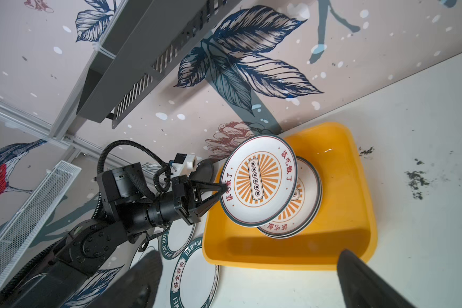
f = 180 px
> how far till the fingertips are even with the white orange-sunburst plate seen at column 297, row 215
(Unit: cm) Leave out the unit.
20.8
> tcp to the yellow plastic bin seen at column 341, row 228 along the approach axis, how far
(Unit: cm) Leave out the unit.
16.8
> How far left or right should I steer the arm to line up with the yellow plastic bin (cm)? Leave out the unit. Count right as positive.
+16.7
> what sideways move puts the gripper in line with the white orange-sunburst plate seen at column 297, row 215 (cm)? Leave out the unit. Count right as positive.
+9.9
